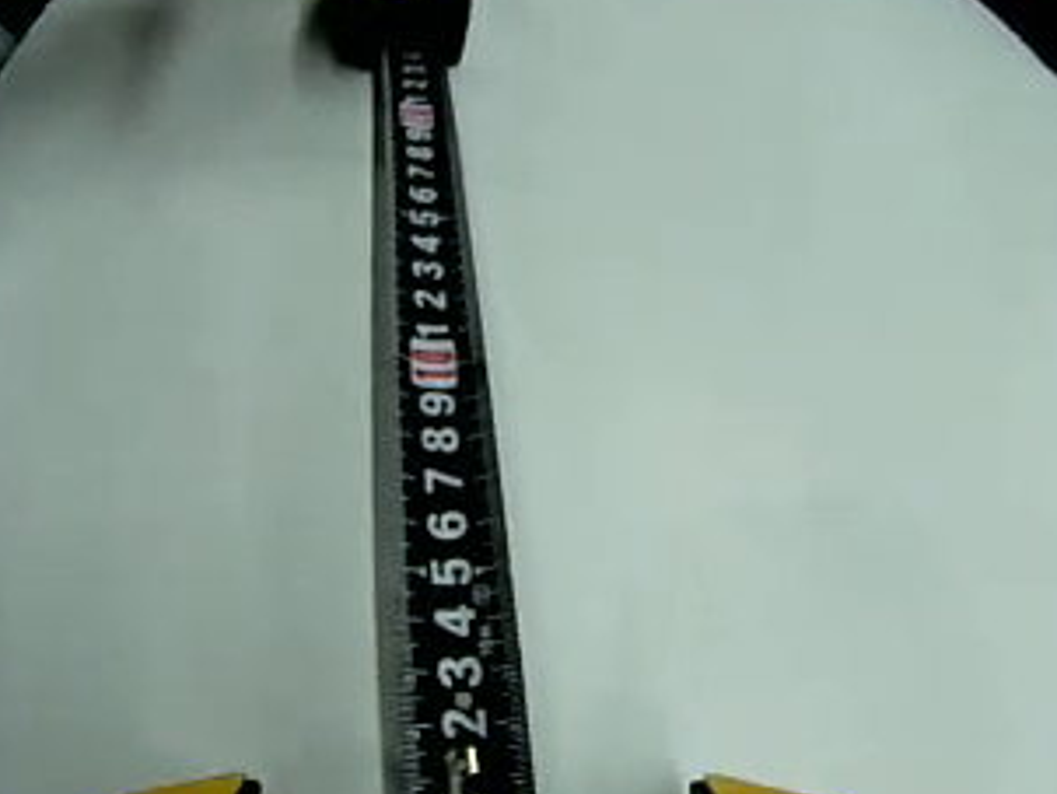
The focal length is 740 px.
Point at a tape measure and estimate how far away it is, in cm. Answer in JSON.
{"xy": [460, 760], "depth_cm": 12.2}
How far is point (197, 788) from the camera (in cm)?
9.5
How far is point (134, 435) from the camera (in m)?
0.175
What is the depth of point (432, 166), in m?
0.212
